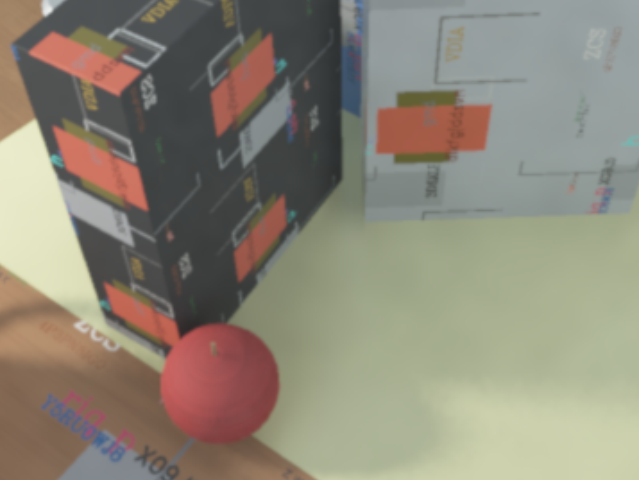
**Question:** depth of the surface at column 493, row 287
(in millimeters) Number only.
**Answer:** 591

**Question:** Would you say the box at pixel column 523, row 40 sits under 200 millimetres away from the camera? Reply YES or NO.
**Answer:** NO

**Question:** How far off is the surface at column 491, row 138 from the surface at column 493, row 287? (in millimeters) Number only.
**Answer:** 90

